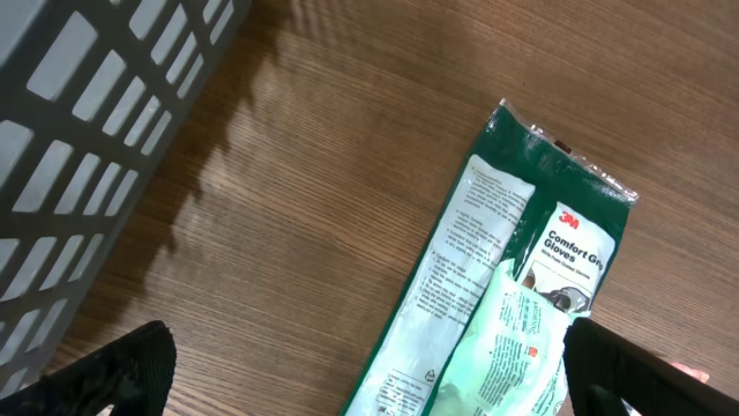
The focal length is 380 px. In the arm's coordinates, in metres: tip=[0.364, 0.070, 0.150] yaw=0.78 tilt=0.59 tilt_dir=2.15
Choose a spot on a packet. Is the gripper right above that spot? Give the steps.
Packet: pixel (532, 202)
Where the gripper would land: (336, 287)
Offset right in the image ≈ 0.138 m
Offset up in the image ≈ 0.060 m
Image right, in the arm's axes = (cos(yaw), sin(yaw)) = (cos(0.78), sin(0.78)) = (0.711, 0.703)
Image up, in the arm's axes = (-sin(yaw), cos(yaw)) = (-0.703, 0.711)
Move = offset right × image right + offset up × image up = 0.138 × (0.711, 0.703) + 0.060 × (-0.703, 0.711) = (0.056, 0.140) m
Target = tip + move = (0.364, 0.070) + (0.056, 0.140) = (0.420, 0.210) m
Distance to move = √(0.056² + 0.140²) = 0.151 m
Lined up (within 0.02 m)? 0.151 ≥ 0.02, so no
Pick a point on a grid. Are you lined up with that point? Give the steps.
Grid: pixel (109, 61)
Where the gripper would land: (336, 287)
Offset right in the image ≈ -0.090 m
Offset up in the image ≈ 0.089 m
Image right, in the arm's axes = (cos(yaw), sin(yaw)) = (cos(0.78), sin(0.78)) = (0.711, 0.703)
Image up, in the arm's axes = (-sin(yaw), cos(yaw)) = (-0.703, 0.711)
Move = offset right × image right + offset up × image up = -0.090 × (0.711, 0.703) + 0.089 × (-0.703, 0.711) = (-0.127, 0.000) m
Target = tip + move = (0.364, 0.070) + (-0.127, 0.000) = (0.237, 0.070) m
Distance to move = √((-0.127)² + 0.000²) = 0.127 m
Lined up (within 0.02 m)? 0.127 ≥ 0.02, so no
